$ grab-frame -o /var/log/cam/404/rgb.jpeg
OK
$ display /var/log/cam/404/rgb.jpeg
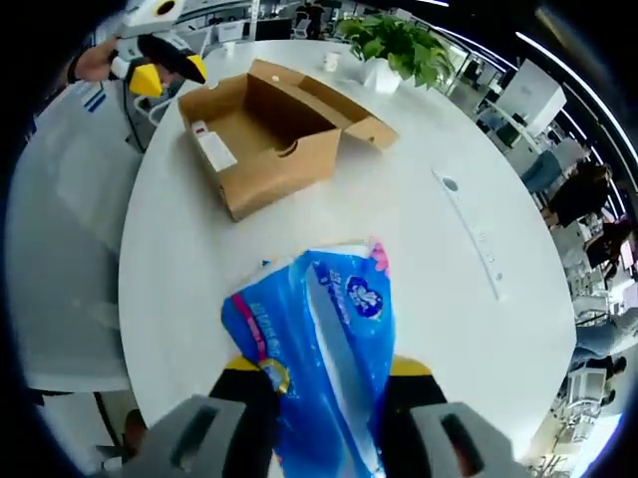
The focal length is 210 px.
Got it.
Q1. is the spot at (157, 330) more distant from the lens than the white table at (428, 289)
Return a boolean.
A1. False

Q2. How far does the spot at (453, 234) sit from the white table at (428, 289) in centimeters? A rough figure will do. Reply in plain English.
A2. Around 12 cm, point to point.

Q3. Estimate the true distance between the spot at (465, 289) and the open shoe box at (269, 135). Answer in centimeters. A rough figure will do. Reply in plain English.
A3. They're about 41 cm apart.

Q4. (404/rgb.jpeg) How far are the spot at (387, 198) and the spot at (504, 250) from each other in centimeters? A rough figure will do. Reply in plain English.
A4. Best guess: 30 cm.

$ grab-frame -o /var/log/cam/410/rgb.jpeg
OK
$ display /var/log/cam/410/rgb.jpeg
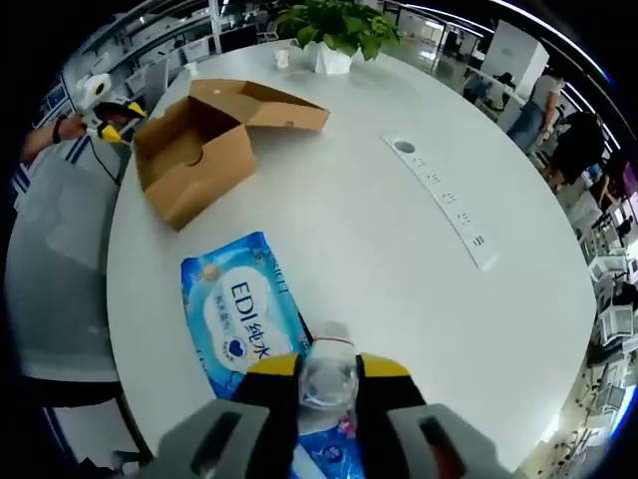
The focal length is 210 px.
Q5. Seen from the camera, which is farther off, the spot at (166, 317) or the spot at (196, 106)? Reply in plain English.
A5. It would be the spot at (196, 106).

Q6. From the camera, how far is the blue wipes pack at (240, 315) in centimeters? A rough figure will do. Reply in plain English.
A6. Its depth is about 18 cm.

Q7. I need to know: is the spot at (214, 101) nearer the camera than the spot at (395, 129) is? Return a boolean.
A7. True

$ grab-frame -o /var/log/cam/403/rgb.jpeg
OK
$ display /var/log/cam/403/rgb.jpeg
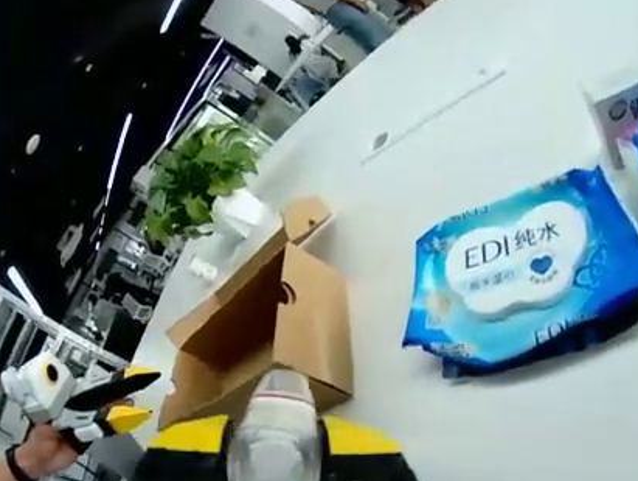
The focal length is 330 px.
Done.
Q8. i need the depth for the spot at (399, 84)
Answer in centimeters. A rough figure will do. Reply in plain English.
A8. 60 cm.

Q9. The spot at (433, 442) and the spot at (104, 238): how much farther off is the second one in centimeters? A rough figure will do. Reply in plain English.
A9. Around 475 cm deeper.

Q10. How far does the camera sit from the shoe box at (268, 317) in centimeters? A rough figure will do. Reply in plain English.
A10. It's 43 cm away.

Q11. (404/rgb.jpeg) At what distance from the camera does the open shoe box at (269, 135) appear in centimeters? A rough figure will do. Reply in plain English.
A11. The depth is 32 cm.

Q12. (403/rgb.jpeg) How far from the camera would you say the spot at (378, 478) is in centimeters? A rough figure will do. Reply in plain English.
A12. Approximately 7 cm.

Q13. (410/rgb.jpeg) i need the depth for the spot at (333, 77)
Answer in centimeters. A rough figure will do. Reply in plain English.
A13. About 47 cm.

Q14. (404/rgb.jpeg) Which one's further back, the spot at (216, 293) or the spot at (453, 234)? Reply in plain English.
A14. The spot at (453, 234) is further.

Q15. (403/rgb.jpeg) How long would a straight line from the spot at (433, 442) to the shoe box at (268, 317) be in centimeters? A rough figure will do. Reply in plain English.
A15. About 29 cm, straight-line.

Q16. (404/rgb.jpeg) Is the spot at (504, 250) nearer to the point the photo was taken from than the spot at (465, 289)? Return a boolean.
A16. False

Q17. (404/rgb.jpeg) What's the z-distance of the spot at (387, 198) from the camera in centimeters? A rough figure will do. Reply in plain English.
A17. Somewhere near 31 cm.

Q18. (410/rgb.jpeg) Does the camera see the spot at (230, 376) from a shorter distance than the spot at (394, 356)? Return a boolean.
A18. True

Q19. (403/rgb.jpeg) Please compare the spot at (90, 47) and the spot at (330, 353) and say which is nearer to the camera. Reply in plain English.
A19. It's the spot at (330, 353).

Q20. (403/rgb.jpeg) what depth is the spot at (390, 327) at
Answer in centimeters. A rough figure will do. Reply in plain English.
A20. Maybe 30 cm.

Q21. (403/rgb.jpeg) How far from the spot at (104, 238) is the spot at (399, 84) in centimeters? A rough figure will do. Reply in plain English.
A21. Straight line: 588 cm.

